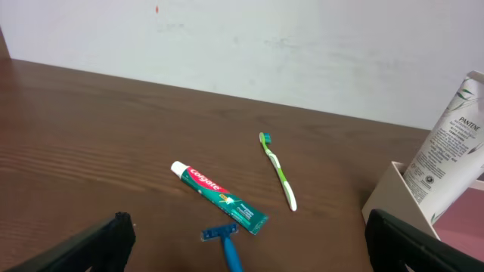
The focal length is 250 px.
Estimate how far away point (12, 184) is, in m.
0.289
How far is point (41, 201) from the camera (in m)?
0.277
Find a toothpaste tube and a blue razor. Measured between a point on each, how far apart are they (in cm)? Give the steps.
Toothpaste tube: at (251, 218), depth: about 29.2 cm
Blue razor: at (222, 231), depth: about 28.1 cm
Gap in the image plane: about 3.5 cm
Depth gap = 29.2 - 28.1 = 1.1 cm
Distance = sqrt(gap in the image plane^2 + depth gap^2) = sqrt(3.5^2 + 1.1^2) = 3.7 cm
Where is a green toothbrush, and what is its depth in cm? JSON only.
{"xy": [265, 137], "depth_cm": 45.3}
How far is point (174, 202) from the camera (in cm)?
30.9
